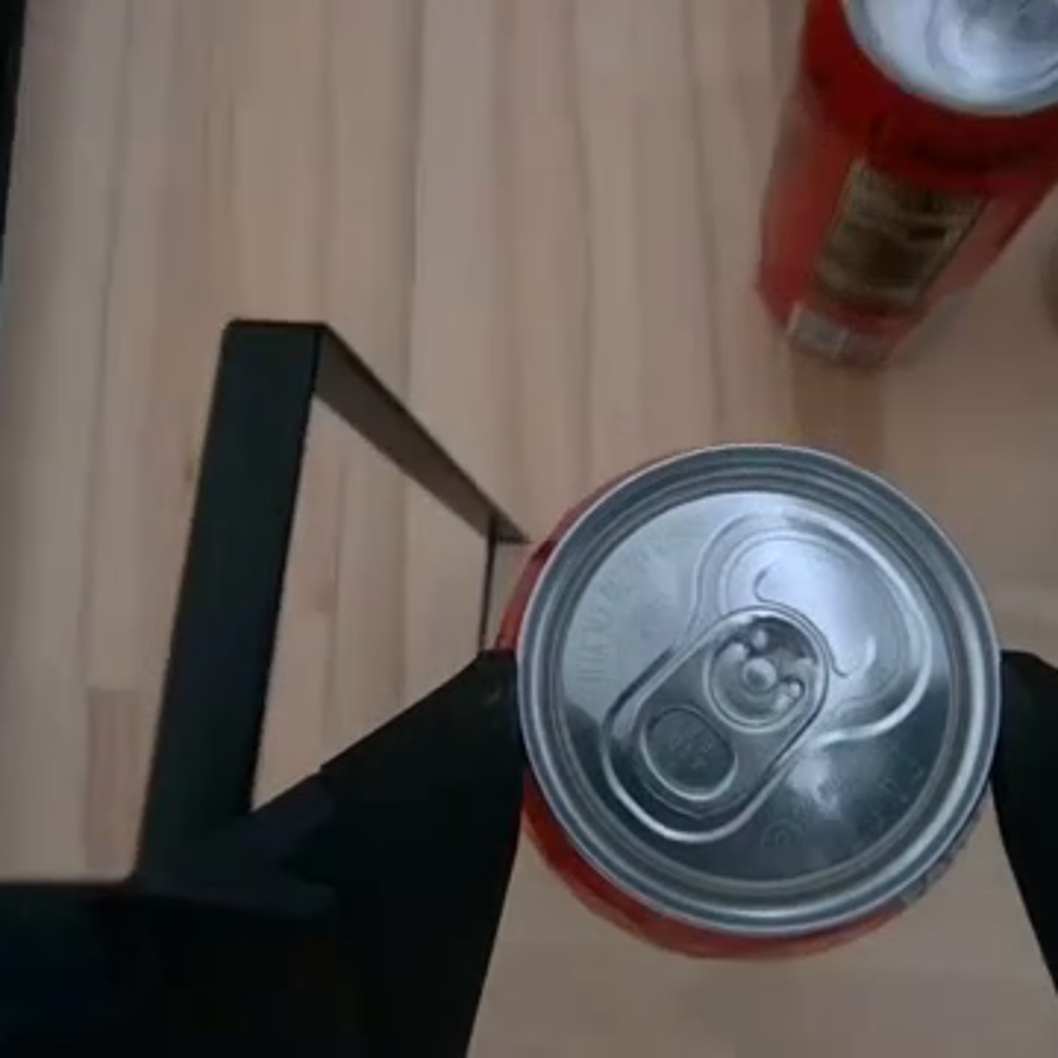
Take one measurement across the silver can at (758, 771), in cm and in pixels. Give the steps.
Real span ≈ 5.6 cm
Opposite edges: (758, 448), (758, 950)
Span in the image = 950 − 448 = 502 px
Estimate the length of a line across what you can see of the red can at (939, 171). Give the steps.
Real span ≈ 6.0 cm
Opposite edges: (779, 135), (1046, 195)
Span in the image = √((1046 − 779)² + (195 − 135)²) = 274 px
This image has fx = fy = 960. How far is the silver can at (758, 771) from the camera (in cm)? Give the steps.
Depth = focal length × real span / span in the image = 960 × 5.6 / 502 = 10.7 cm
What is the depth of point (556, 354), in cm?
29.4
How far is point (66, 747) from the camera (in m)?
0.27
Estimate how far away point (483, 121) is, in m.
0.31
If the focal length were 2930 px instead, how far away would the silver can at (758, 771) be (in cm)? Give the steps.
Depth = focal length × real span / span in the image = 2930 × 5.6 / 502 = 32.7 cm
